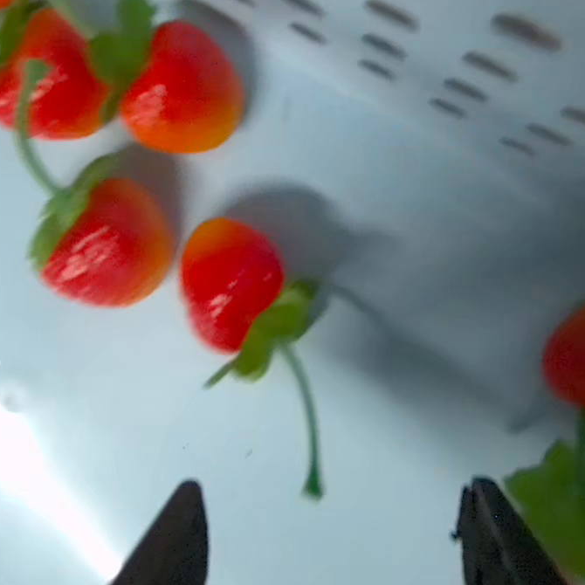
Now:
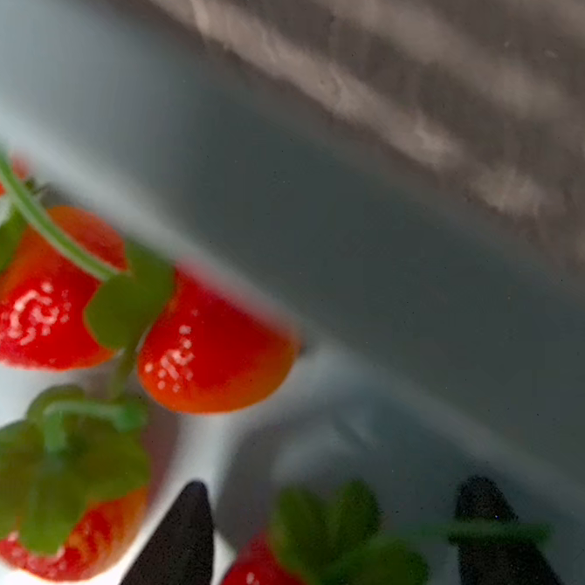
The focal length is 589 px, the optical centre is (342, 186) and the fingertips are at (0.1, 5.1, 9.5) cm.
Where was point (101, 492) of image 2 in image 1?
[109, 212]
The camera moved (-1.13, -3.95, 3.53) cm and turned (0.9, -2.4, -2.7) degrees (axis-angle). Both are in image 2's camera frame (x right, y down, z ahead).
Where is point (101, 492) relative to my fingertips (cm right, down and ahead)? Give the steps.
Same point in image 1: (109, 212)
Lens distortion: small
Corrected for the turn = (109, 212) rotated by (-0.9, 2.4, 2.7) degrees = (136, 211)
Shift in y = 211 − 492 = -281 px
Pixels from centre = 211 − 186 = 25 px
Depth = (focal length × move down − pixels from centre × move ahead) ÷ shift = (589 × (-3.95) − 25 × 3.53) ÷ (-281) = (-2326.55 − 88.25) ÷ (-281) = -2414.8 ÷ (-281) = 8.6 cm
Right of the camera ≈ -3.5 cm
Down from the camera ≈ 4.2 cm
Offset = (right, down, depth) − fingertips = (-3.5, 4.2, 8.6) − (0.1, 5.1, 9.5) = (-3.6, -0.9, -0.9) cm
Would closing now pinch that exact spot? maybe
